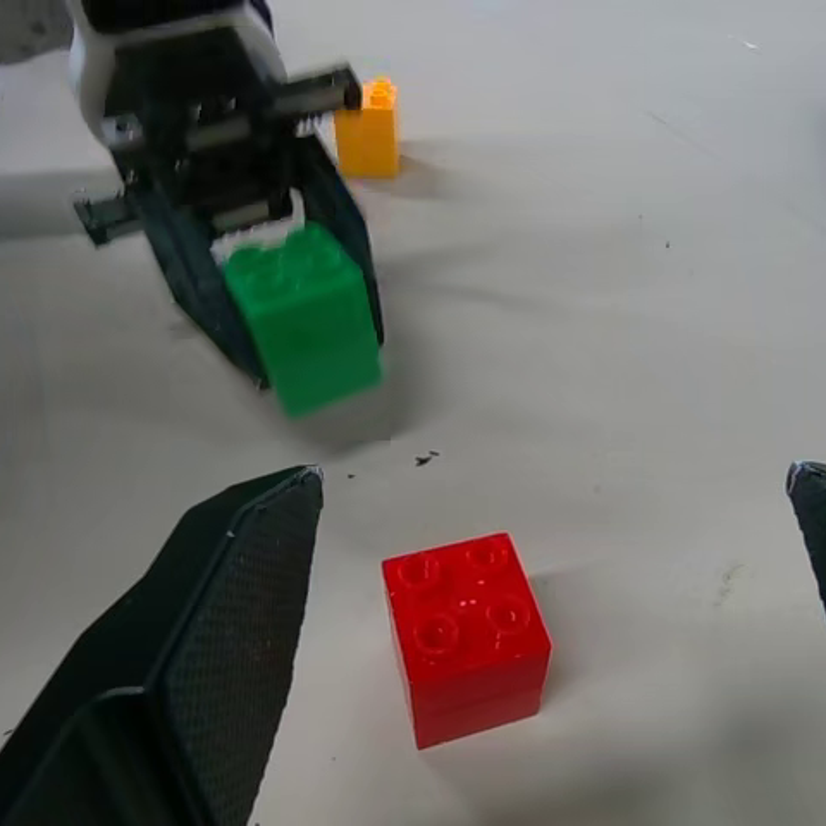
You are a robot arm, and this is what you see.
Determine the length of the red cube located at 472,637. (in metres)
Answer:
Best guess, 0.04 metres.
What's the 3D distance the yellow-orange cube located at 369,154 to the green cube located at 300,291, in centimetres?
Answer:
19 centimetres
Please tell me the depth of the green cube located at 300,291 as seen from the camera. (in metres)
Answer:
The depth is 0.17 metres.
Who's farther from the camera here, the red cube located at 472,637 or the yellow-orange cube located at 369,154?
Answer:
The yellow-orange cube, by depth.
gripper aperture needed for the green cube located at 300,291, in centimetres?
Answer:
Looks like 3 centimetres.
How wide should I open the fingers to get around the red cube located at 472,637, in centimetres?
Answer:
Roughly 3 centimetres.
